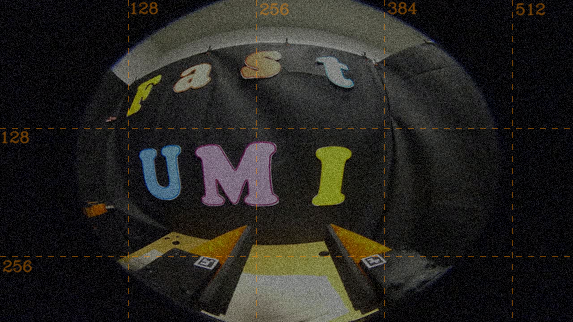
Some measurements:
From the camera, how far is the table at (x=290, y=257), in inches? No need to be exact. 24
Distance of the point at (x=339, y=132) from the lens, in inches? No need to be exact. 26
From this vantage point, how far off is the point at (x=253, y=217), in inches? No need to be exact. 25
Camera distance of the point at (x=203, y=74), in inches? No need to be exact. 21
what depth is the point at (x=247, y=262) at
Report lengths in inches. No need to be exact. 21
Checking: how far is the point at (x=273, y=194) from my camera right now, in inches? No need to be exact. 25
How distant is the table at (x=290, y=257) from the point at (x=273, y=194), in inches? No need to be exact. 16
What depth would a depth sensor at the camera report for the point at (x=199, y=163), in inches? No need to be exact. 22
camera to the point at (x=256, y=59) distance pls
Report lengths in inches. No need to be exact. 22
